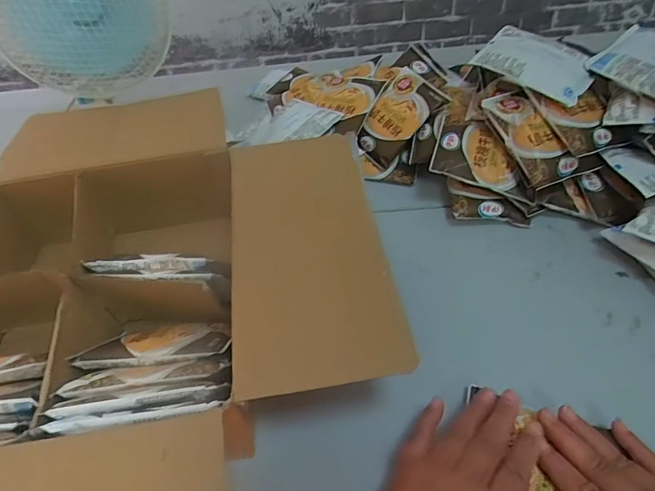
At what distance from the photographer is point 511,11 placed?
1052 millimetres

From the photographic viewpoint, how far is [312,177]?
475 mm

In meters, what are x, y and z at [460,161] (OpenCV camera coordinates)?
(0.166, -0.106, 0.550)

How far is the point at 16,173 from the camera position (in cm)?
50.9

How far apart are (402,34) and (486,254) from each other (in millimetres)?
753

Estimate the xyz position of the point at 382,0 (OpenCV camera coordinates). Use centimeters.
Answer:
(12.5, -56.1, 100.4)

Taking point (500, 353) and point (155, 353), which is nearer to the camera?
point (155, 353)

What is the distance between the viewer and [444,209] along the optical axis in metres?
0.57

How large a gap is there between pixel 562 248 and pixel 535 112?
0.17 metres

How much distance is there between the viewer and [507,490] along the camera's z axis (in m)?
0.30

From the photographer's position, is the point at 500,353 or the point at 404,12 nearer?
the point at 500,353

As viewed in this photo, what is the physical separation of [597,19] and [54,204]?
1253 millimetres

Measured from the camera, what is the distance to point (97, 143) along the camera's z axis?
0.54 meters

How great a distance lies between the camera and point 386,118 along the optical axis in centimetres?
63.1

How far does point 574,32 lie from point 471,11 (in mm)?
295

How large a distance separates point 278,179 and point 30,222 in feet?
1.01

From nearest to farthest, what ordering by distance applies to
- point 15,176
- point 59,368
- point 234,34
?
point 59,368 → point 15,176 → point 234,34

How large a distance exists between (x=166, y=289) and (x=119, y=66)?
41.1cm

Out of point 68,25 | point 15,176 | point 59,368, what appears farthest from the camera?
point 68,25

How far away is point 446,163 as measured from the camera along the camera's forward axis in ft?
1.78

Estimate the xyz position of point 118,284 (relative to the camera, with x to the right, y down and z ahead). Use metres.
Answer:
(-0.192, 0.035, 0.407)

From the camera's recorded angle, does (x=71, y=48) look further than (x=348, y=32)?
No

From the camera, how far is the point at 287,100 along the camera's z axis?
0.71 meters
